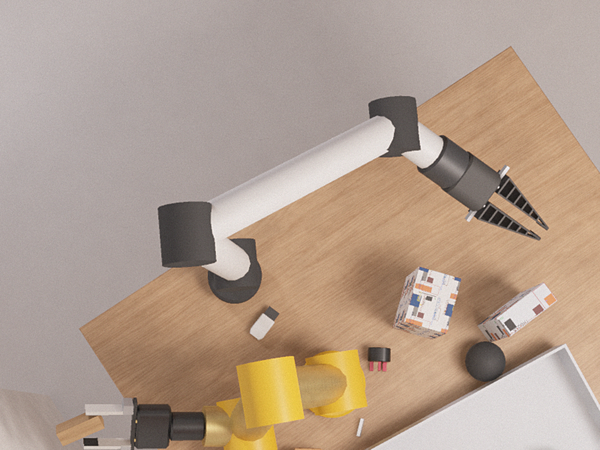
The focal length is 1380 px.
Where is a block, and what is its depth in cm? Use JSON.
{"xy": [79, 427], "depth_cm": 213.9}
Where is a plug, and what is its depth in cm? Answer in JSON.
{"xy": [264, 323], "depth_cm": 229.0}
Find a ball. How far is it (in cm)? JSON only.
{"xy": [485, 361], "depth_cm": 224.9}
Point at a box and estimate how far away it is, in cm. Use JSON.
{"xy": [517, 313], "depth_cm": 215.7}
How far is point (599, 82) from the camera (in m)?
3.302
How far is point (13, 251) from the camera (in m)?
3.173
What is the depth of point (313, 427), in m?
2.285
